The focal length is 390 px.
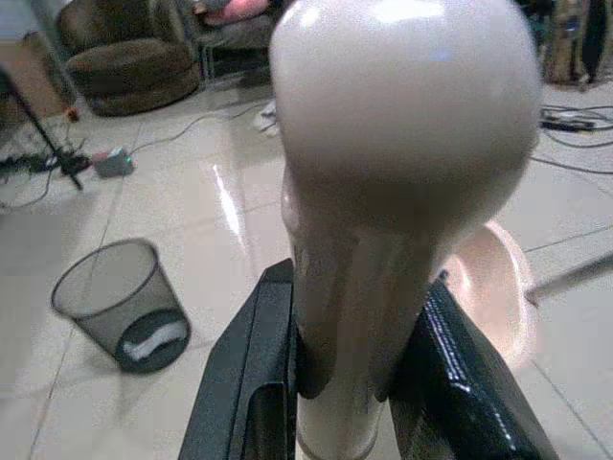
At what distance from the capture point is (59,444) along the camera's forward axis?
76.1 cm

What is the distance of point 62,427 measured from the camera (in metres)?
0.785

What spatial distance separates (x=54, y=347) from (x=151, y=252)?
38.1 centimetres

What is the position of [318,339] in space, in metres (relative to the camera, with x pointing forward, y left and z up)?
(0.063, -0.001, -0.018)

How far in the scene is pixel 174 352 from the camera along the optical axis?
0.851 metres

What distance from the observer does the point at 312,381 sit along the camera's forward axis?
0.237 ft

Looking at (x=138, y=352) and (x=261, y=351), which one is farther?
(x=138, y=352)

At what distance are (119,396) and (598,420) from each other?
908 mm

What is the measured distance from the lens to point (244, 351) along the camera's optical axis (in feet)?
0.201

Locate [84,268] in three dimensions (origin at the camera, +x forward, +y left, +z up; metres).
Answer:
(0.858, 0.510, -0.085)

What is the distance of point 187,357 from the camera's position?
2.820 feet

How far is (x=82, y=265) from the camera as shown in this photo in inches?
33.64

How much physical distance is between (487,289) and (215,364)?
1.517ft

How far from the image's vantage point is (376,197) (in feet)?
0.173

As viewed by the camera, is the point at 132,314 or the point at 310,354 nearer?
the point at 310,354

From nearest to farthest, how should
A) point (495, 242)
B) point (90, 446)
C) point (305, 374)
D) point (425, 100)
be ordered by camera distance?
point (425, 100) → point (305, 374) → point (495, 242) → point (90, 446)

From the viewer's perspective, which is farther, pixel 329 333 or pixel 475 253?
pixel 475 253

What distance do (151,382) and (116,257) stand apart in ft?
0.969

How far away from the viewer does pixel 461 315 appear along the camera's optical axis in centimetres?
6.8

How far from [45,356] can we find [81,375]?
138 millimetres

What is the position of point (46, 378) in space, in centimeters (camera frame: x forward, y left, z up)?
(88.2, 61.5, -34.1)

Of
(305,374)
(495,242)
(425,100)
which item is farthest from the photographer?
(495,242)

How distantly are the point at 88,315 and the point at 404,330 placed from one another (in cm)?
83.6
